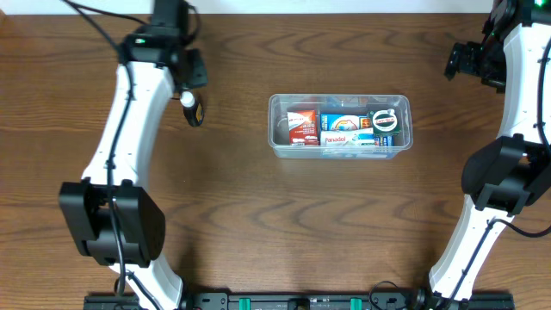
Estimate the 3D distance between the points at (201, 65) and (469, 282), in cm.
60.0
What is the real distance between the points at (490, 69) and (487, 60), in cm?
2.4
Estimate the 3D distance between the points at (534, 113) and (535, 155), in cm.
6.4
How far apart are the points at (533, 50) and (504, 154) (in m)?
0.16
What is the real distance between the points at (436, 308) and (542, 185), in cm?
28.3
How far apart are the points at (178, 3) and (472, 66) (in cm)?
54.4
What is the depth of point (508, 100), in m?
0.56
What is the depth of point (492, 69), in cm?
70.7
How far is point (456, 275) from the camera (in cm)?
64.8
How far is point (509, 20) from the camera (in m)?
0.59
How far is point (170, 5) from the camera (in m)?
0.59
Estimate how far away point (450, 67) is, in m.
0.78
